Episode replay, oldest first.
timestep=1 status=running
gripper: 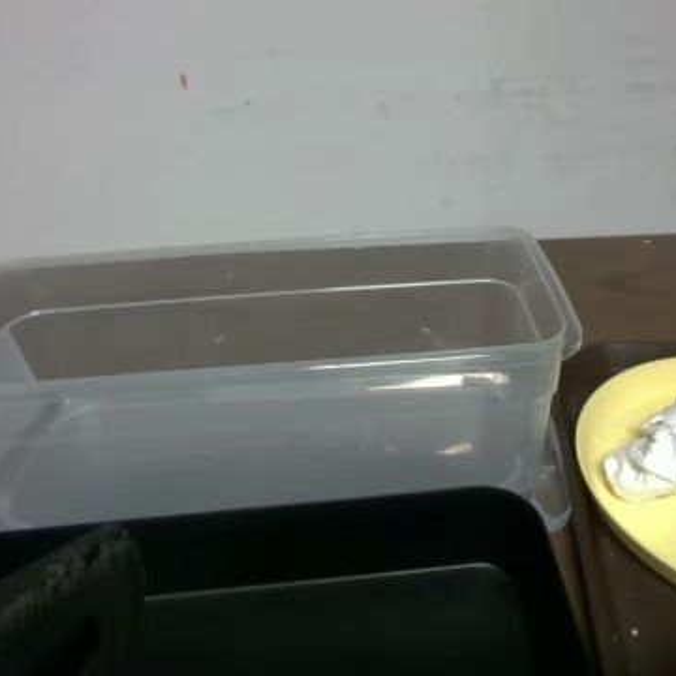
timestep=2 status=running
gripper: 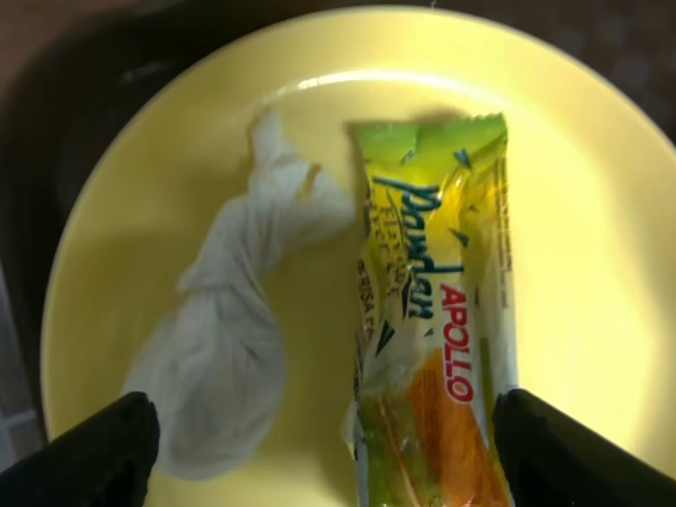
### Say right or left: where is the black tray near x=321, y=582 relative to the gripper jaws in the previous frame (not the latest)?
left

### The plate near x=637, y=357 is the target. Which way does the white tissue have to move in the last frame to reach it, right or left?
right

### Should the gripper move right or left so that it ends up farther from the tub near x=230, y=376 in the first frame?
right

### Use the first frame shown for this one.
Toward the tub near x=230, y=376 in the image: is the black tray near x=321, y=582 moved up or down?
up

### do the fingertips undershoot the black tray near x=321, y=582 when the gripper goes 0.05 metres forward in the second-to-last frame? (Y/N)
Y

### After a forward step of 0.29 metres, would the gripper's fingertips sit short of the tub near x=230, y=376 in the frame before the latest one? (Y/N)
N

